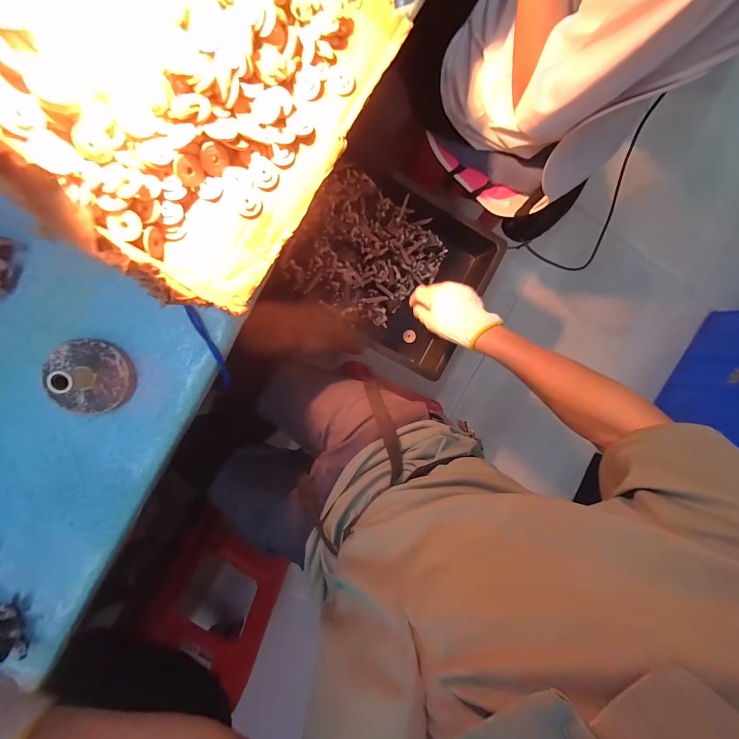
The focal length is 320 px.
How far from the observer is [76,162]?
269 mm

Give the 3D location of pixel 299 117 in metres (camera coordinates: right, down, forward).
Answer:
(-0.075, -0.268, 0.335)

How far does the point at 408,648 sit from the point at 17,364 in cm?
45.1

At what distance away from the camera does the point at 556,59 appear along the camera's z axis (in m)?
0.336

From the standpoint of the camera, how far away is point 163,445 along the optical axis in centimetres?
35.9

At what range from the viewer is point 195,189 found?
32.3 centimetres

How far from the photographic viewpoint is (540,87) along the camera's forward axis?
0.356 metres

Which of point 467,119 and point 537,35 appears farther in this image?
point 467,119

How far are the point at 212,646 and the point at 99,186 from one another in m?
0.980

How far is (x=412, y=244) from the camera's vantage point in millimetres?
653

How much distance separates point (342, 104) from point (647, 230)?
1375mm

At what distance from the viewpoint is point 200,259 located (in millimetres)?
334

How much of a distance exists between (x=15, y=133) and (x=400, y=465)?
475mm

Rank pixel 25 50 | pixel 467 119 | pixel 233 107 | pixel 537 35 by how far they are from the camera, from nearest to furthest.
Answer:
pixel 25 50 → pixel 233 107 → pixel 537 35 → pixel 467 119

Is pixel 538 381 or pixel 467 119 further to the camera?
pixel 467 119

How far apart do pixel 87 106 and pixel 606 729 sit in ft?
1.670

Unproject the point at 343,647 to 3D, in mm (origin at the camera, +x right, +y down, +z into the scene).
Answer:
(-23, 242, 274)

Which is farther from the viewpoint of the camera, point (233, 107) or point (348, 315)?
point (348, 315)

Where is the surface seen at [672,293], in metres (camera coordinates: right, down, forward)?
(1.050, -0.262, 1.091)

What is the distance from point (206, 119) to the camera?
0.298m

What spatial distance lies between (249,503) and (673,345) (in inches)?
59.80

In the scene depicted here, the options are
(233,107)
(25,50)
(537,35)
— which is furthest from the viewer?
(537,35)

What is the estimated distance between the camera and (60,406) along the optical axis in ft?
1.062
